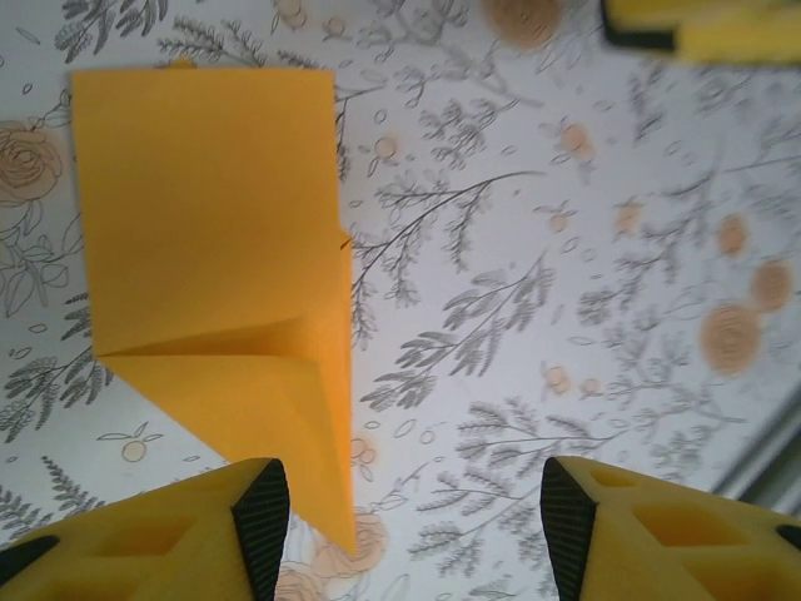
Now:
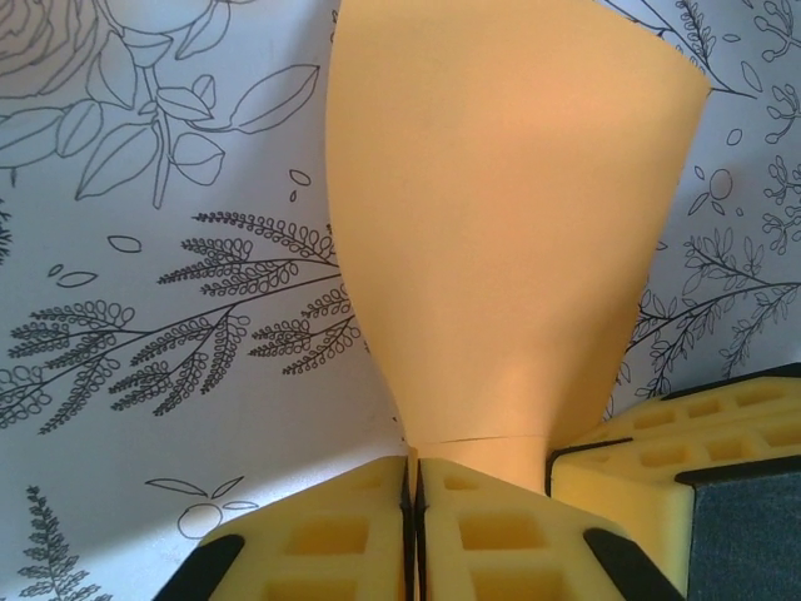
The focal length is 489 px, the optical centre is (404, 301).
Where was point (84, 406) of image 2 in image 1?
[51, 411]
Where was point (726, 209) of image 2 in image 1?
[398, 160]
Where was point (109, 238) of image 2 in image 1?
[30, 328]
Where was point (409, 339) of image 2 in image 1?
[206, 320]
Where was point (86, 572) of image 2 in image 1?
[87, 491]
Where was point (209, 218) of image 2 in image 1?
[73, 300]
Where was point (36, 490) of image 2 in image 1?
[46, 457]
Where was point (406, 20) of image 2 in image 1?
[124, 164]
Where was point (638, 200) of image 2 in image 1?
[320, 186]
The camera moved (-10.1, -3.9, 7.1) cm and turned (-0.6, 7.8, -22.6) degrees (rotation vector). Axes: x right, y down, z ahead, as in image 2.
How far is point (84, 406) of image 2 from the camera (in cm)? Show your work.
Same point in image 1: (51, 411)
Lens distortion: small
With the camera's turn undone = (51, 411) rotated by (0.6, -7.8, 22.6) degrees = (-77, 243)
Disparity in y = 243 - 406 = -163 px
Pixels from centre = 243 - 301 = -58 px
Depth = (focal length * move down - pixels from centre * move ahead) / disparity = (489 * (-3.9) - (-58) * 7.1) / (-163) = (-1907.1 - (-411.8)) / (-163) = -1495.3 / (-163) = 9.2 cm
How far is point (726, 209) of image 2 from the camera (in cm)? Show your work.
Same point in image 1: (398, 160)
Lens distortion: small
With the camera's turn undone = (398, 160) rotated by (0.6, -7.8, 22.6) degrees = (389, 150)
Disparity in x = 389 - 726 = -337 px
Pixels from centre = 389 - 404 = -15 px
Depth = (focal length * move right - pixels from centre * move ahead) / disparity = (489 * (-10.1) - (-15) * 7.1) / (-337) = (-4938.9 - (-106.5)) / (-337) = -4832.4 / (-337) = 14.3 cm
